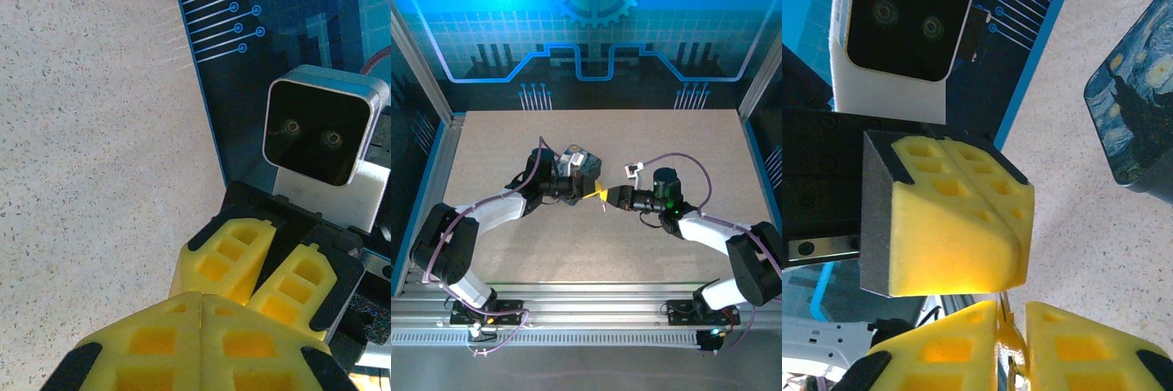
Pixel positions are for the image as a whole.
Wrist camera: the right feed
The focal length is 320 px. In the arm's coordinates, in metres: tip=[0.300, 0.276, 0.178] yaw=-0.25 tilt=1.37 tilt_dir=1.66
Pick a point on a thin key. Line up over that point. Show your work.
Thin key: pixel (1006, 330)
Going straight down, the gripper lands at: (1011, 317)
Offset right in the picture ≈ 0.003 m
Offset up in the picture ≈ -0.005 m
Picture right, in the arm's axes = (cos(yaw), sin(yaw)) = (cos(-0.25), sin(-0.25)) = (0.969, -0.247)
Picture up, in the arm's axes = (-sin(yaw), cos(yaw)) = (0.247, 0.969)
Move = offset right * picture right + offset up * picture up = 0.003 * (0.969, -0.247) + (-0.005) * (0.247, 0.969) = (0.002, -0.006) m
New position = tip + move = (0.300, 0.276) + (0.002, -0.006) = (0.302, 0.270) m
Distance to move = sqrt(0.002^2 + (-0.006)^2) = 0.006 m
Lined up before the move (within 0.02 m)? 0.006 < 0.02, so yes
